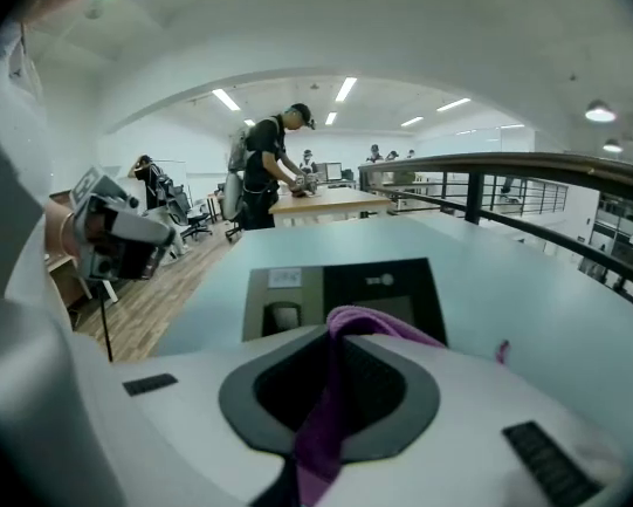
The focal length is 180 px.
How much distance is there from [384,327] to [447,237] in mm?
456

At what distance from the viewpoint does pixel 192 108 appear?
10.156 ft

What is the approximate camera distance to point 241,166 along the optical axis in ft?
4.05

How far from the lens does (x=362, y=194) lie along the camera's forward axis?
1.36 meters

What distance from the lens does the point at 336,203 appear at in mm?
1086

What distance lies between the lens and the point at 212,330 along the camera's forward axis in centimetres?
22.0

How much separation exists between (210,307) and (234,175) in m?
1.33

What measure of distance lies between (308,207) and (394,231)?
0.68 meters

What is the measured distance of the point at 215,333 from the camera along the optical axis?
216 millimetres

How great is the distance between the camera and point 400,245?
40.6 cm

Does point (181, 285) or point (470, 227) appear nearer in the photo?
point (470, 227)

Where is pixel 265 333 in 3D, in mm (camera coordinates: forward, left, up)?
(126, 39, -60)

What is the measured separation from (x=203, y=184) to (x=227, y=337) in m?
5.56

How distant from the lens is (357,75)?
1.46 metres

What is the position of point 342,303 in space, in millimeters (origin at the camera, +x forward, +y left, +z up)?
(130, -19, -38)

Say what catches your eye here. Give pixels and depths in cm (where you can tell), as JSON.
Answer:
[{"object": "cloth", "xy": [322, 424]}, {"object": "person", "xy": [268, 166], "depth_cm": 120.0}, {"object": "metal railing", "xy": [543, 171]}]

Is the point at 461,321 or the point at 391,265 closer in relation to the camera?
the point at 391,265

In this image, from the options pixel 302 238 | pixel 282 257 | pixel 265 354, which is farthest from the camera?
pixel 302 238
